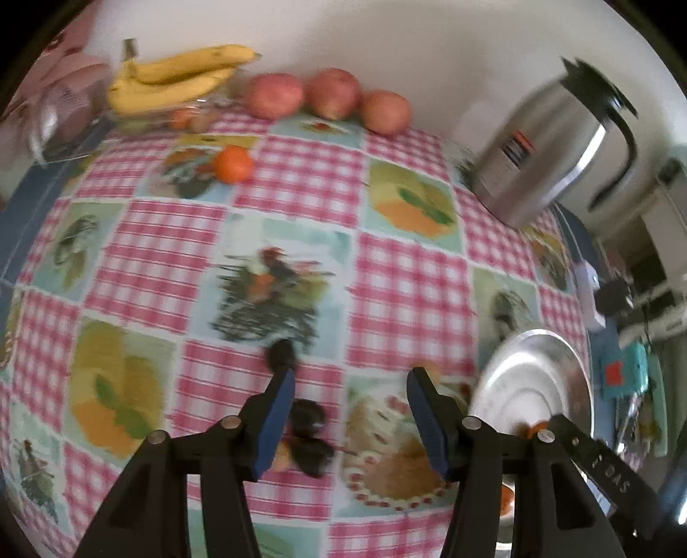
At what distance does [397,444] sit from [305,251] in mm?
175

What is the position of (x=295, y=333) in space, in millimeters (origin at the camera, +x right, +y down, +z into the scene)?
(-39, 23, 194)

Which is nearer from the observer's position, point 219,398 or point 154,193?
point 219,398

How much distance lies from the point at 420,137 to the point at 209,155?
11.94 inches

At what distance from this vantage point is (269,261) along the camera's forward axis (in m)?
0.210

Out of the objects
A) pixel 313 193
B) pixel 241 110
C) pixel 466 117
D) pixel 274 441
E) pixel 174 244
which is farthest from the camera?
pixel 466 117

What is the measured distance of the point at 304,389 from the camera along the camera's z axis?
18.1 centimetres

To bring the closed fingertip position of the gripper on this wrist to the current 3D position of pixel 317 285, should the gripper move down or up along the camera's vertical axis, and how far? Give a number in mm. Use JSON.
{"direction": "up", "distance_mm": 48}

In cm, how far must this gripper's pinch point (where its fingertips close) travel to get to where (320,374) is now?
6.3

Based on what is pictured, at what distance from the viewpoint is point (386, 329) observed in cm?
21.2

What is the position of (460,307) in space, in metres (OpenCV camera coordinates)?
(0.108, 0.005, 0.239)

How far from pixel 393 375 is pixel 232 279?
0.149 metres

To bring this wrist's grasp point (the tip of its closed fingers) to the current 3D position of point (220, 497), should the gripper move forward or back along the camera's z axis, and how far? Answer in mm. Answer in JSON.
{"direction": "back", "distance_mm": 86}

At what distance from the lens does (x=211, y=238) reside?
0.204 m

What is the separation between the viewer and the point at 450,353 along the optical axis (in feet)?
0.720

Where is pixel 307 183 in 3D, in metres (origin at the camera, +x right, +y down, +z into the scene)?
(-0.041, -0.121, 0.247)

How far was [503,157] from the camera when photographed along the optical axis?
25.4 cm

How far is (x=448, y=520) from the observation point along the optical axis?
161mm

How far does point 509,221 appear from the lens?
30.7 centimetres

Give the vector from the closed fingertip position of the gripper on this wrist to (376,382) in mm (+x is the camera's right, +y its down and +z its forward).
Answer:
(22, 27, 65)

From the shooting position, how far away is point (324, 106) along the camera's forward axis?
0.280 meters

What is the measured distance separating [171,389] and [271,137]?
28.8cm

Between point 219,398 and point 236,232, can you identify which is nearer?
point 219,398

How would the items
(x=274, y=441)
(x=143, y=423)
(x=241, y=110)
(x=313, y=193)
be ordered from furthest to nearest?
(x=241, y=110) → (x=313, y=193) → (x=143, y=423) → (x=274, y=441)

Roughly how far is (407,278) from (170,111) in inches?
13.81

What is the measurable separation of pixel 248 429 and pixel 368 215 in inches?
8.80
